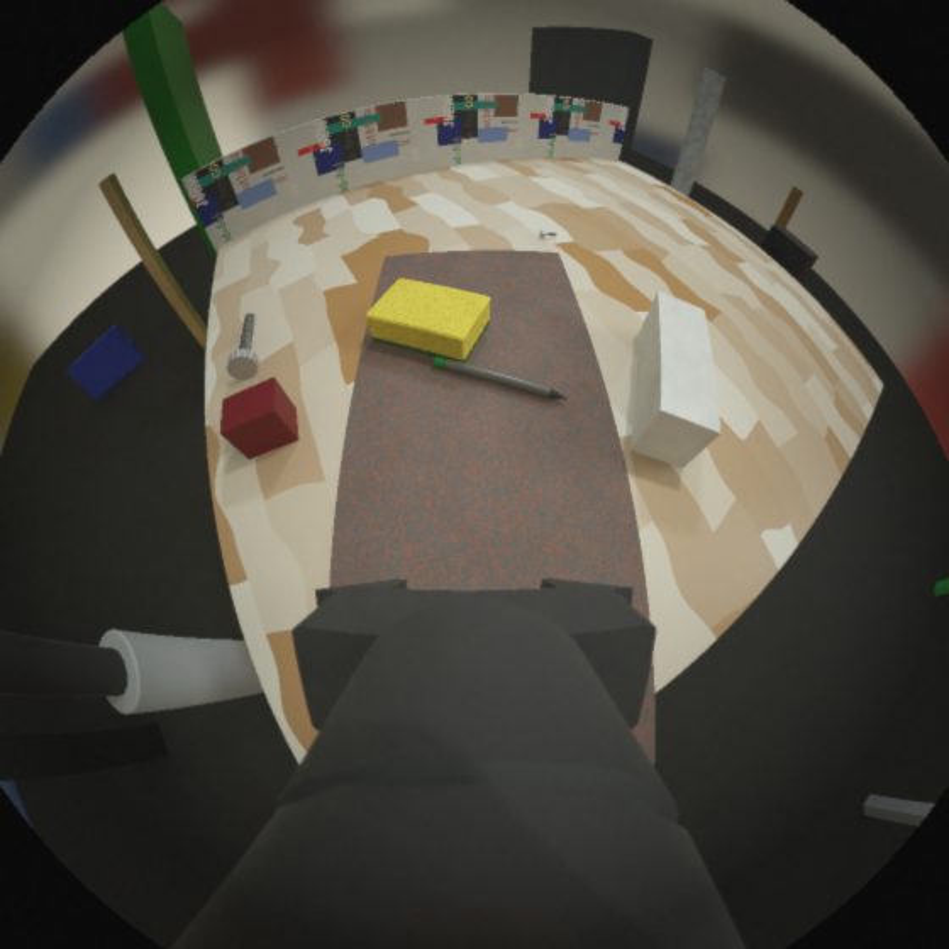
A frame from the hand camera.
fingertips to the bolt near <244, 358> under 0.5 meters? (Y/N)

Y

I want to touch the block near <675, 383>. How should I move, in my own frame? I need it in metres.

About 0.16 meters right, 0.12 meters up and 0.10 meters forward.

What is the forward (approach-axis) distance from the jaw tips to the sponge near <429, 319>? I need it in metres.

Close to 0.16 meters.

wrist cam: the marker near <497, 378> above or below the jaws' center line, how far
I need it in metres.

0.14 meters up relative to the gripper axis.

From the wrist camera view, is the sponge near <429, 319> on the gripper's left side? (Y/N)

Y

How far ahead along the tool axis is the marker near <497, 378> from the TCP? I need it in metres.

0.16 meters or so.

